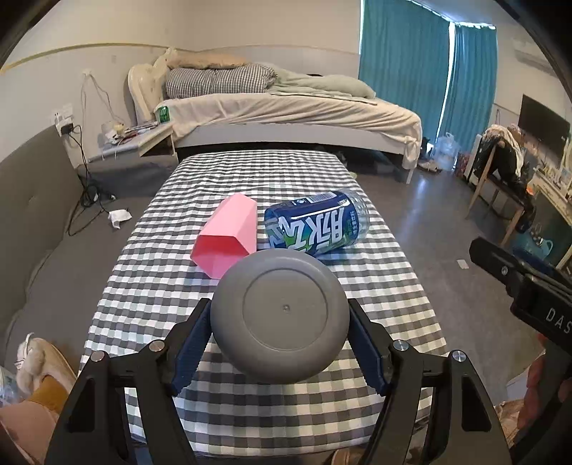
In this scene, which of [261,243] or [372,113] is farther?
[372,113]

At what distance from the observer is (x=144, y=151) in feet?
3.011

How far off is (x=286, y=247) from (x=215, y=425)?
17.2 cm

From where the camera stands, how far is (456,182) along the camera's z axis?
1825 mm

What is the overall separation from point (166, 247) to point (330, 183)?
311 mm

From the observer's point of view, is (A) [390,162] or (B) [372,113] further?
(A) [390,162]

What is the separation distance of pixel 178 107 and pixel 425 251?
1769 millimetres

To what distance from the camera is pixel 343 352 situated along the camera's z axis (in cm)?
17.4

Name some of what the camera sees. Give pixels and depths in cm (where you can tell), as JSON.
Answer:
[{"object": "pink cup", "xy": [229, 238], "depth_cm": 19.7}, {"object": "checkered table", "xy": [250, 411], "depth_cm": 13.5}, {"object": "grey sofa", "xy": [36, 215]}, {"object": "grey cup", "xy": [280, 315], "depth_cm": 9.1}, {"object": "blue-labelled plastic bottle", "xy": [318, 224], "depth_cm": 21.8}]

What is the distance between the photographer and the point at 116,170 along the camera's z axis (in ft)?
2.255

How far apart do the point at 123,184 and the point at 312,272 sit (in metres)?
0.939

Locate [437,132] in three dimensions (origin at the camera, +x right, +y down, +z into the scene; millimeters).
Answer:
(2560, -1804, 2472)

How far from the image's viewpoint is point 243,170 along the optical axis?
1.436ft

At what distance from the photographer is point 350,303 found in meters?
0.103

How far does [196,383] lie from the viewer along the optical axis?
150 millimetres

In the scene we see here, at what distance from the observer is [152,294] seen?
212mm

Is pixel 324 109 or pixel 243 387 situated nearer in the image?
pixel 243 387

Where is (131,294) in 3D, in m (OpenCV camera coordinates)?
(-0.168, 0.057, 0.209)
